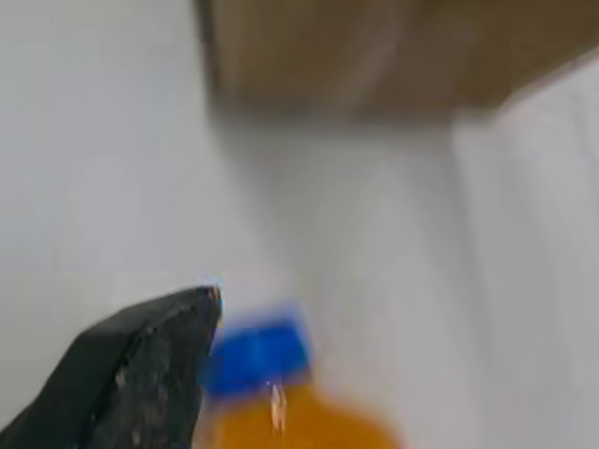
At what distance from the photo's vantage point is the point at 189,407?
9.3 cm

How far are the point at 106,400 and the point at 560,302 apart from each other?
0.880 feet

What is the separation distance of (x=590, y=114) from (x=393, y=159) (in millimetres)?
154

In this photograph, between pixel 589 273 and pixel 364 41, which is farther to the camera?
pixel 589 273

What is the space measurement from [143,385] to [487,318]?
21.2 centimetres

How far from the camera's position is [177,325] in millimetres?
89

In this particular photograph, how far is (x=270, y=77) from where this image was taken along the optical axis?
209 mm

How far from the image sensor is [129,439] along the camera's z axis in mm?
73

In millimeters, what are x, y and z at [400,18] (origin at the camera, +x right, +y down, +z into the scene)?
(27, -55, 188)

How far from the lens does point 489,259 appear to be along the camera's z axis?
277 millimetres

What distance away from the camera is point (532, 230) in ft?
0.98

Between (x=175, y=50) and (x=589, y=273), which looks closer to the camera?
(x=175, y=50)

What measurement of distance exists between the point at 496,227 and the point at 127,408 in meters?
0.23

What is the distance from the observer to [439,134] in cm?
27.4

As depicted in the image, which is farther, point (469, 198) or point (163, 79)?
point (469, 198)

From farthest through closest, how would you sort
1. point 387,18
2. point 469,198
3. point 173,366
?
point 469,198 > point 387,18 > point 173,366

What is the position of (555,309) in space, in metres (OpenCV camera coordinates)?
(0.112, 0.037, 0.296)

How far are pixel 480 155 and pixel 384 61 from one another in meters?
0.09

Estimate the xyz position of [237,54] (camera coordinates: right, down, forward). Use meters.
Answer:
(-0.017, -0.049, 0.207)

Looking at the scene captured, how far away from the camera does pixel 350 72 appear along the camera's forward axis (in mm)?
211

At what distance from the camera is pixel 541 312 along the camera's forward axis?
0.952ft

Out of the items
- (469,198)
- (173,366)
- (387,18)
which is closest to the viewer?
(173,366)

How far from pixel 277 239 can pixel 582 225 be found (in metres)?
0.18
